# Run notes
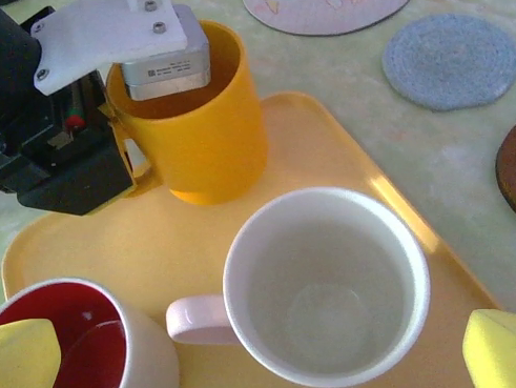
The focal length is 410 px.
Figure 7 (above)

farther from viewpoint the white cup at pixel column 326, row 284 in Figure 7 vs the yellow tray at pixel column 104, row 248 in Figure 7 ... the yellow tray
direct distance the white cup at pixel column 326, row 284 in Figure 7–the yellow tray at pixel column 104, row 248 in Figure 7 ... 16 centimeters
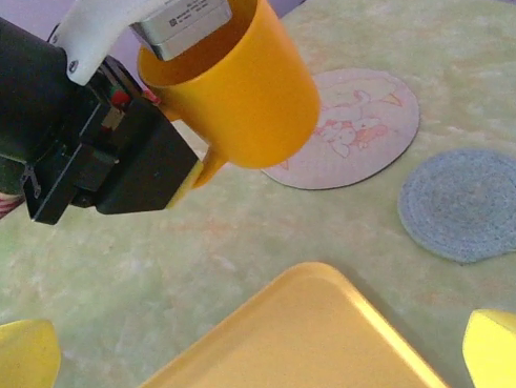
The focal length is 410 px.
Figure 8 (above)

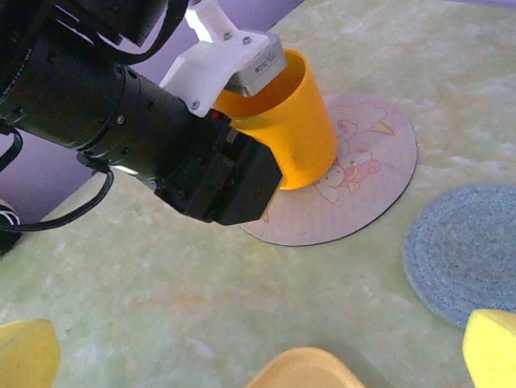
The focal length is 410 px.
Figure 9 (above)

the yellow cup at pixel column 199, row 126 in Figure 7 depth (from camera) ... 21 centimeters
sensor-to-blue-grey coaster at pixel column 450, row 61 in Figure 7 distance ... 33 centimeters
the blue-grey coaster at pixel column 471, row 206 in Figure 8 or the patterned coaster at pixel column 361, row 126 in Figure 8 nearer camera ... the blue-grey coaster
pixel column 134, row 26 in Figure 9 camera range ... 19 centimeters
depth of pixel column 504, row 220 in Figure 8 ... 31 centimeters
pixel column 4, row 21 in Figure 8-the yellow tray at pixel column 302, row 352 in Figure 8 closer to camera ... pixel column 4, row 21 in Figure 8
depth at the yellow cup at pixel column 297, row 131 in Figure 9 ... 31 centimeters
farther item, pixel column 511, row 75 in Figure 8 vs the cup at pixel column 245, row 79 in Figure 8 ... pixel column 511, row 75 in Figure 8
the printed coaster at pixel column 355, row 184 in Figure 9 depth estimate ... 35 centimeters
